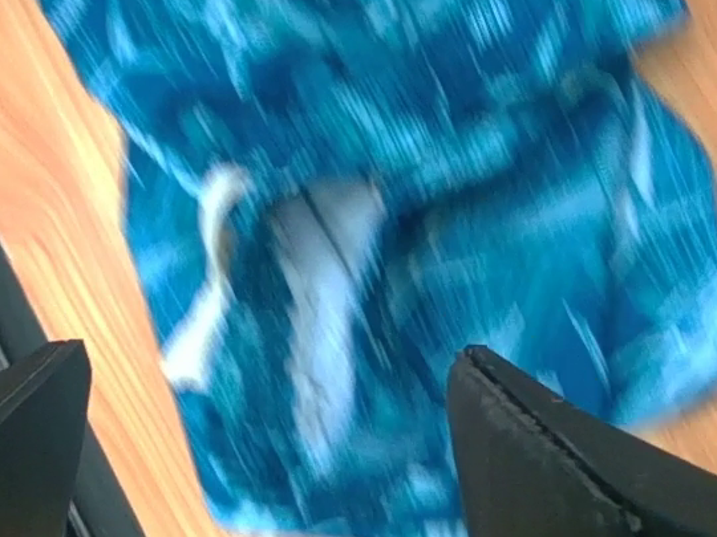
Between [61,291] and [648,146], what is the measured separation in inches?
10.40

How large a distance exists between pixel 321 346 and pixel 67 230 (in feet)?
0.45

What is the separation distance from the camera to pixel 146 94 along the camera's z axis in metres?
0.35

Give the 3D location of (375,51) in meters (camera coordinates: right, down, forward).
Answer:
(0.006, -0.088, 0.346)

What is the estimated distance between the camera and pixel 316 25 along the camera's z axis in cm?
34.1

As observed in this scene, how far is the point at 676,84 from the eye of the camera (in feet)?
1.24

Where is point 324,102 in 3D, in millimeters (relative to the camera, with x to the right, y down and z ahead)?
(-15, -68, 353)

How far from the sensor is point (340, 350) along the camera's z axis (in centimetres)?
35.1

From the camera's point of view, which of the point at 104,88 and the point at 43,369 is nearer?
the point at 43,369

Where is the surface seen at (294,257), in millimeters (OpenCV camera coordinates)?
(-28, -5, 357)

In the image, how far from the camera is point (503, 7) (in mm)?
344

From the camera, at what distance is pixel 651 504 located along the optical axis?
7.8cm

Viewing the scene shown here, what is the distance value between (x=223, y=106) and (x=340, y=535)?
0.588 ft

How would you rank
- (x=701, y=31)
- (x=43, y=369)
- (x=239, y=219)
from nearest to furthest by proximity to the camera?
(x=43, y=369)
(x=239, y=219)
(x=701, y=31)

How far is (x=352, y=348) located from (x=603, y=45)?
156mm

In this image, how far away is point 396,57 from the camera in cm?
34.7

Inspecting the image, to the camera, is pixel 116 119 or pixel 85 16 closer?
pixel 85 16

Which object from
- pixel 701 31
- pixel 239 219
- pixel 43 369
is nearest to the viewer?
pixel 43 369

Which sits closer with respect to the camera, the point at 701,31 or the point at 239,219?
the point at 239,219

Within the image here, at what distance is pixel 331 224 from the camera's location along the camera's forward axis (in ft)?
1.17

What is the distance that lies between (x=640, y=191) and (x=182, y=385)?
0.20m

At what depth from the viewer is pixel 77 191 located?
1.281ft

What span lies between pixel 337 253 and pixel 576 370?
0.10m
